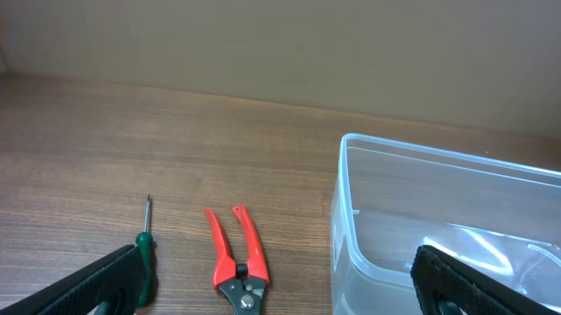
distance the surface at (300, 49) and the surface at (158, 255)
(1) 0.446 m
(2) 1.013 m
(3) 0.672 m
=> 1
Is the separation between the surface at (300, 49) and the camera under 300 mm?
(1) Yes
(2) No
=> 2
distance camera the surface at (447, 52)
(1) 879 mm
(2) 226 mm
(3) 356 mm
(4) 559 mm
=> 4
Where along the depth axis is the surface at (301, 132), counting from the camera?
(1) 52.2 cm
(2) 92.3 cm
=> 1
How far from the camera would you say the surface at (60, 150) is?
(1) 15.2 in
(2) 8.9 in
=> 1
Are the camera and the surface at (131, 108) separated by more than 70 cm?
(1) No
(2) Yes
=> 1
